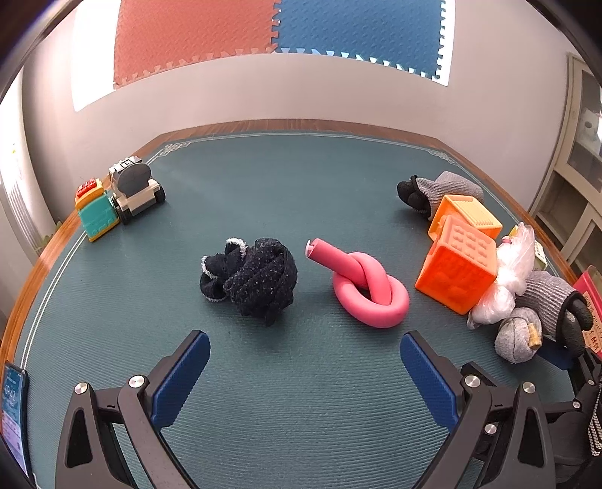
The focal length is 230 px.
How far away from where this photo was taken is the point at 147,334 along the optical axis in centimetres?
13.7

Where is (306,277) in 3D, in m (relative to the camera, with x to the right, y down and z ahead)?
(0.002, 0.010, 0.184)

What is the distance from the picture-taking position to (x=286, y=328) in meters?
0.152

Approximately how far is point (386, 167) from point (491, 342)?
1.041ft

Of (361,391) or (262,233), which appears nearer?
(361,391)

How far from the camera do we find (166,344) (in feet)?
0.441

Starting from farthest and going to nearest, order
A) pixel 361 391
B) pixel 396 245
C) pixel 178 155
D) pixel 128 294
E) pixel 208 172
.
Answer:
pixel 178 155 → pixel 208 172 → pixel 396 245 → pixel 128 294 → pixel 361 391

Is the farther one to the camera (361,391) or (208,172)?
(208,172)

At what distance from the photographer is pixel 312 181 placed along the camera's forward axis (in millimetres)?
298

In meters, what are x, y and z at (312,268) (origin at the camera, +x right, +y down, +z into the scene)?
(0.007, 0.003, 0.190)

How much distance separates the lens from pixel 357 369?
13.3cm

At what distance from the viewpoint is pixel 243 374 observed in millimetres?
127

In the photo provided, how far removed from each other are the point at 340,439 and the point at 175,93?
854 millimetres

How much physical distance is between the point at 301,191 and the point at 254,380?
222mm

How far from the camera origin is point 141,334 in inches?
5.37

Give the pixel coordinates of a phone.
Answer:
(13,406)

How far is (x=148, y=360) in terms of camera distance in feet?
0.406

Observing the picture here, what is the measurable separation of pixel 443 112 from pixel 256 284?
0.901 metres
